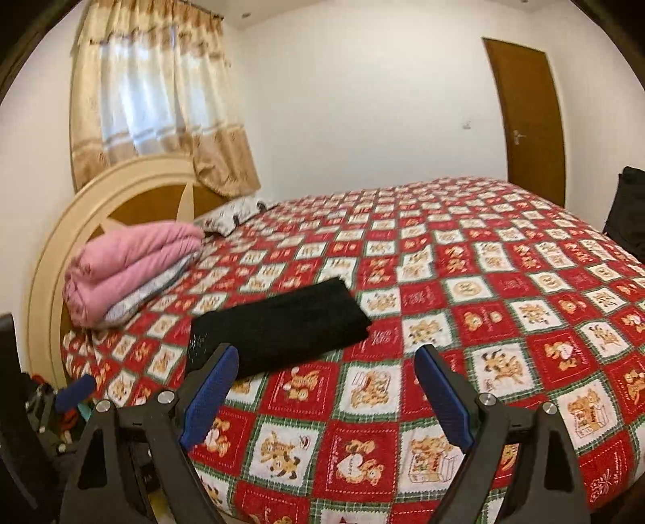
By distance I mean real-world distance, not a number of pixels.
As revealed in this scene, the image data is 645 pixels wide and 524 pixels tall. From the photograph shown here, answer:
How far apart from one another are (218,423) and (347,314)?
246 mm

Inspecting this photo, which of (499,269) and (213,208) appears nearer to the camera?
(499,269)

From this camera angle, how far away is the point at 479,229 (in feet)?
1.950

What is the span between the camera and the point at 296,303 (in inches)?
16.40

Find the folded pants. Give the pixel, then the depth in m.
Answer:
(277,326), 0.377 m

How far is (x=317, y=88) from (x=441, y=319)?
235.7cm

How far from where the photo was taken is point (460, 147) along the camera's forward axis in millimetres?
1875

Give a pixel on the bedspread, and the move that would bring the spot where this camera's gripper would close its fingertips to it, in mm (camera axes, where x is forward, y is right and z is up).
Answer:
(483, 323), offset (184, 236, -32)

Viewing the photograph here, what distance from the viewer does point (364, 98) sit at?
5.971ft

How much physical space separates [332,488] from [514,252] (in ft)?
1.971

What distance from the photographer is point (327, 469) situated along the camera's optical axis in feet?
0.663

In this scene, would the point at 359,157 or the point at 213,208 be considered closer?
the point at 213,208

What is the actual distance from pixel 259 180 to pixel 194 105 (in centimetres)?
103.8

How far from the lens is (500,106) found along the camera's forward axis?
60.43 inches

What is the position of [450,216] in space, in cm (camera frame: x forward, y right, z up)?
(75.6, 43.0, 20.9)

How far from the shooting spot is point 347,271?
1.859 ft

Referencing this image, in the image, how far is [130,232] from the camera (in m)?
0.617

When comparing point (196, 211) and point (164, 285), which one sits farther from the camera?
point (196, 211)

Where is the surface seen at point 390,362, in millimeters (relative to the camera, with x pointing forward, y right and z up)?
(313, 87, -115)
